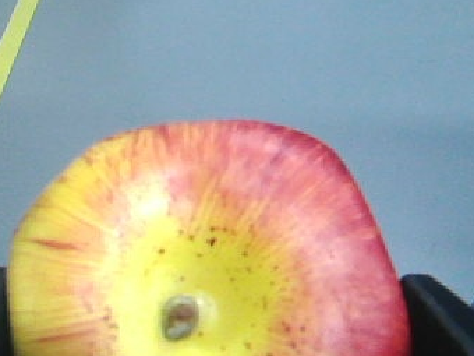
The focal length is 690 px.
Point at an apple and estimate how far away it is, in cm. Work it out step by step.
Position in the image: (209, 324)
Opposite edges: (10, 312), (406, 312)
Size in pixels = 406 - 10 = 396 px
Real size ~ 6.1 cm
Distance from the camera = focal length * real size / size in pixels = 690 * 6.1 / 396 = 10.6 cm
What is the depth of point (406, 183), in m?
1.416
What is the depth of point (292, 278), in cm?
10.3
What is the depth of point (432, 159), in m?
1.455
